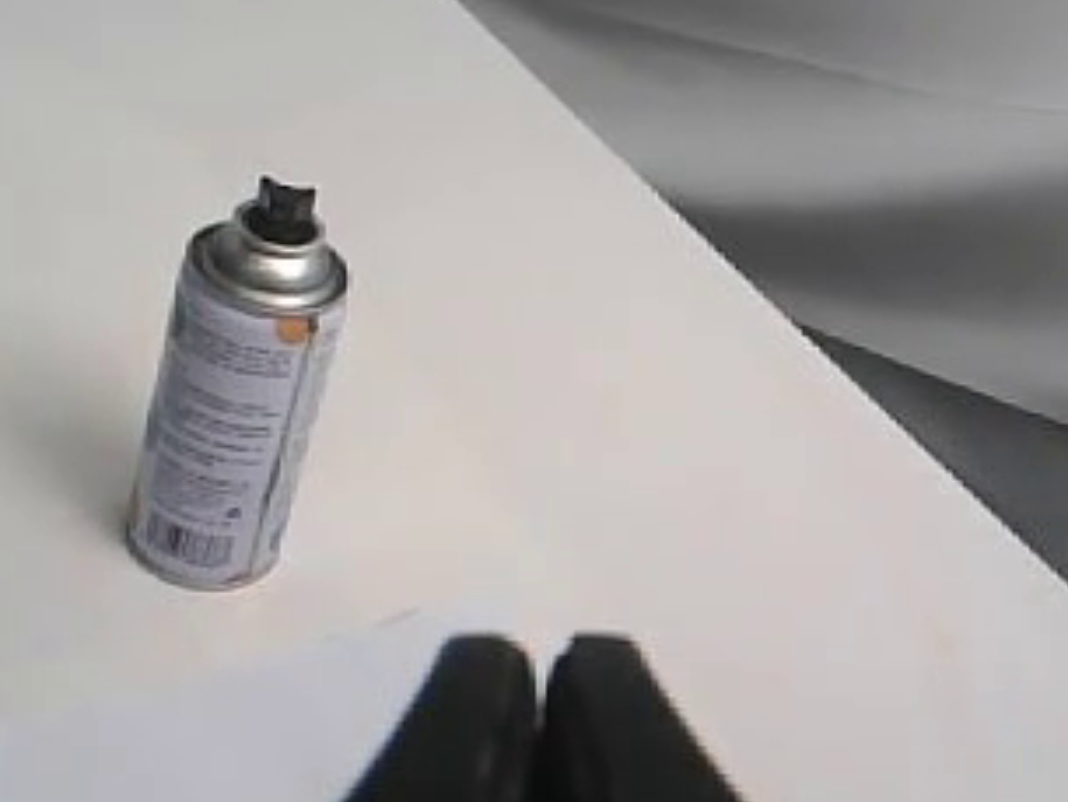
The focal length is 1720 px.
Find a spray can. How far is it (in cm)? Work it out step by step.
Position in the image: (257, 313)
Edges: (163, 367), (316, 405)
Size in pixels = sqrt((316 - 163)**2 + (405 - 367)**2) = 158 px
Physical size ~ 5.4 cm
Distance = focal length * physical size / size in pixels = 1720 * 5.4 / 158 = 58.8 cm
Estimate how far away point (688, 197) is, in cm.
129.8
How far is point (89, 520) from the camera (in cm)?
65.5
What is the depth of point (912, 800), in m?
0.657
